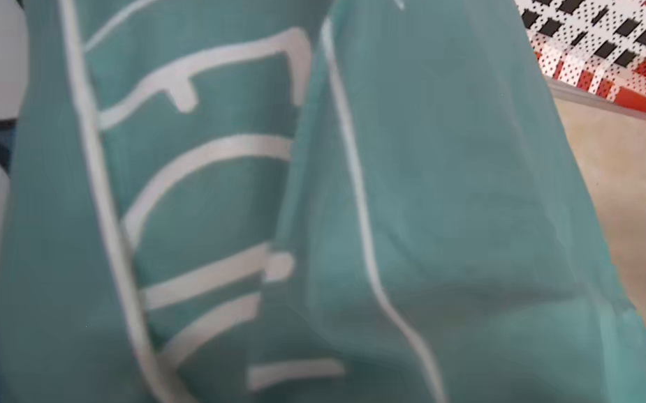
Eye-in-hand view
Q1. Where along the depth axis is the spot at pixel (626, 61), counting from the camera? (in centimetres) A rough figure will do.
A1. Its depth is about 49 centimetres.

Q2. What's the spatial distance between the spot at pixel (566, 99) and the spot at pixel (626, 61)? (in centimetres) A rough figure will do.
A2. 10 centimetres or so.

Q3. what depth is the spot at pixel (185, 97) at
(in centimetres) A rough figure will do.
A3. That's 12 centimetres.

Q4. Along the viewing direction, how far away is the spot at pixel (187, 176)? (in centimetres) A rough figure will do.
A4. 11 centimetres or so.

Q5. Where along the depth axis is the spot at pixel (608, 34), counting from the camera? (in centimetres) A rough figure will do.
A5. Close to 46 centimetres.

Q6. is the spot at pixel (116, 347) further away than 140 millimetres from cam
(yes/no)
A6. No.

